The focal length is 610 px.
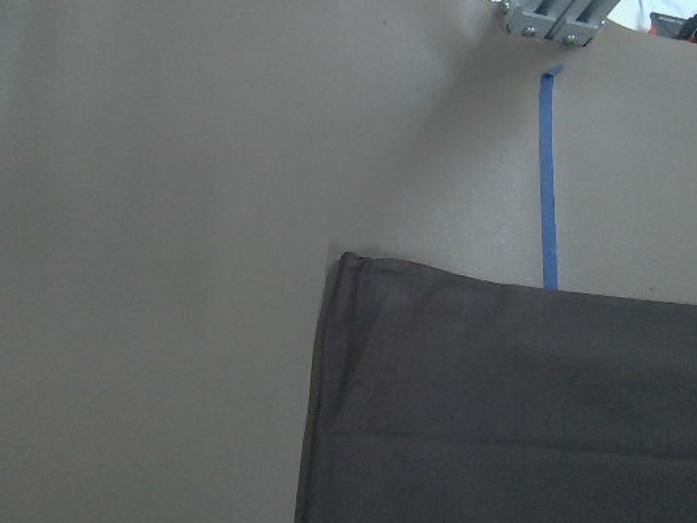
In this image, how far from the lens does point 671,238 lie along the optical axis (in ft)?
1.426

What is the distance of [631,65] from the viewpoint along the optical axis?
477 millimetres

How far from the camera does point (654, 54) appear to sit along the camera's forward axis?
19.09 inches

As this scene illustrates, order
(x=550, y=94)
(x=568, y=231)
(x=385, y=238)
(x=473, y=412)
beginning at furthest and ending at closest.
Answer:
(x=550, y=94) → (x=568, y=231) → (x=385, y=238) → (x=473, y=412)

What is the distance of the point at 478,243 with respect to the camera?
0.406 m

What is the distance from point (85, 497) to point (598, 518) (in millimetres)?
291

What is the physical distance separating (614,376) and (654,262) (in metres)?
0.090

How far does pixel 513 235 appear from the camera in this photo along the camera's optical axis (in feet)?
1.353

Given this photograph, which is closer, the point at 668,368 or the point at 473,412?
the point at 473,412

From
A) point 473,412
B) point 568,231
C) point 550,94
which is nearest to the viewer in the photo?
point 473,412

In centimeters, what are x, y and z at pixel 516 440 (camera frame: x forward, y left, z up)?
(36.8, -10.1, -10.7)

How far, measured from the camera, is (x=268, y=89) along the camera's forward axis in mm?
413

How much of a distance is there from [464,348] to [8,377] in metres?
0.264

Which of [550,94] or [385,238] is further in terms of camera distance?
[550,94]

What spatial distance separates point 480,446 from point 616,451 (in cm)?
8.7

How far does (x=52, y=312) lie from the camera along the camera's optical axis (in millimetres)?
343

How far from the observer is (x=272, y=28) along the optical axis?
429 millimetres

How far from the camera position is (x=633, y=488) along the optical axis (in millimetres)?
372

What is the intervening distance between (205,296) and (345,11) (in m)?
0.236

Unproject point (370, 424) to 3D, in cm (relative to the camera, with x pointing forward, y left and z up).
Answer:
(35.4, -1.2, -9.5)

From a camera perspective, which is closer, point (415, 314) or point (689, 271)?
point (415, 314)

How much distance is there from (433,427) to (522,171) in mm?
189

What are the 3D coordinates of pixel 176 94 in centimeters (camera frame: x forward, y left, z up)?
(39.9, 11.4, 11.1)
